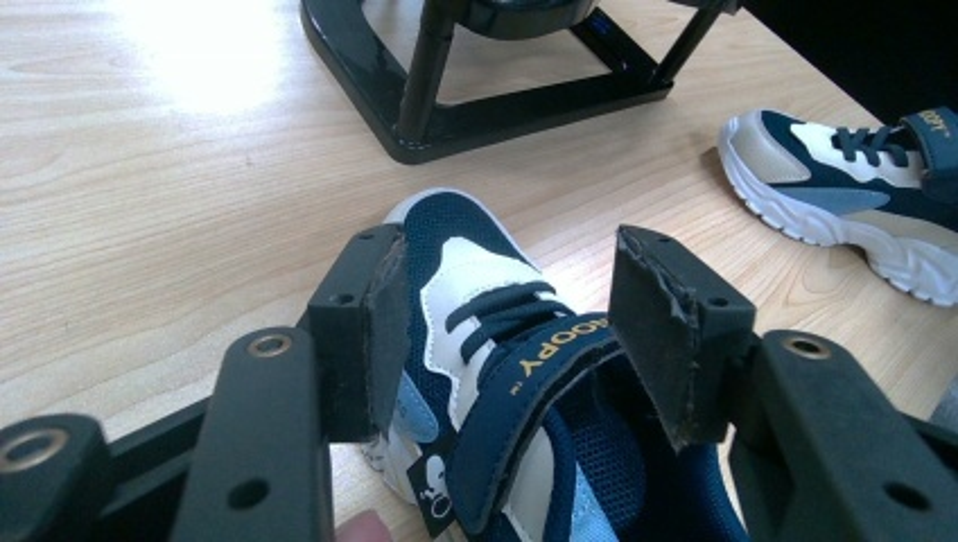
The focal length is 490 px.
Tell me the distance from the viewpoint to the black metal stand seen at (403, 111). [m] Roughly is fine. roughly 0.26 meters
